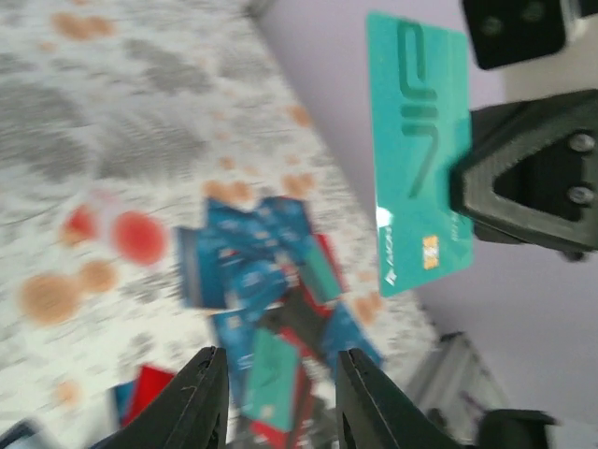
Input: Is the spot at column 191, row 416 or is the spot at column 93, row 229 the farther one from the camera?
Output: the spot at column 93, row 229
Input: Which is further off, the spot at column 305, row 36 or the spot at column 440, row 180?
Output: the spot at column 305, row 36
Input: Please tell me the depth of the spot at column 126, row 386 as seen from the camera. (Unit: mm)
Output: 290 mm
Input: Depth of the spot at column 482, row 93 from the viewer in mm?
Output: 635 mm
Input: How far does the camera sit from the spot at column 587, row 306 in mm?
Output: 619 mm
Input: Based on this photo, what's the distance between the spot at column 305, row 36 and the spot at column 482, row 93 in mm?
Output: 337 mm
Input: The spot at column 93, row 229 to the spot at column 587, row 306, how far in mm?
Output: 676 mm
